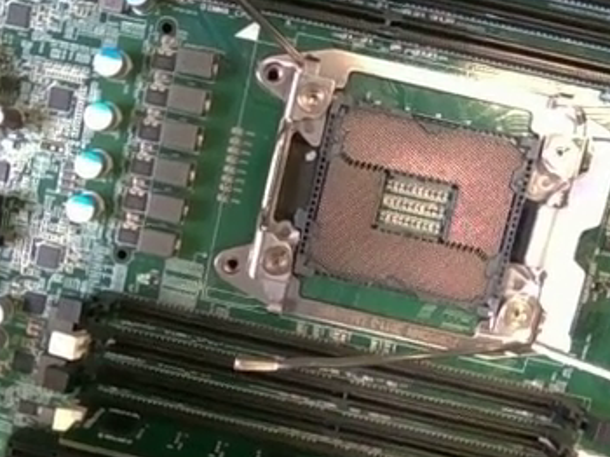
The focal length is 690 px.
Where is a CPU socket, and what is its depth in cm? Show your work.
Position in the image: (420, 225)
Edge pixels: (271, 167), (579, 234)
Size in the image = sqrt((579 - 271)**2 + (234 - 167)**2) = 315 px
Actual size ~ 8.7 cm
Distance = focal length * actual size / size in the image = 690 * 8.7 / 315 = 19.1 cm
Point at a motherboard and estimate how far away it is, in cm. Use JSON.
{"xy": [513, 142], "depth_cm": 19.3}
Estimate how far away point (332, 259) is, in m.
0.199
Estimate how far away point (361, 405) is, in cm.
20.2
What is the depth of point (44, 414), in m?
0.211
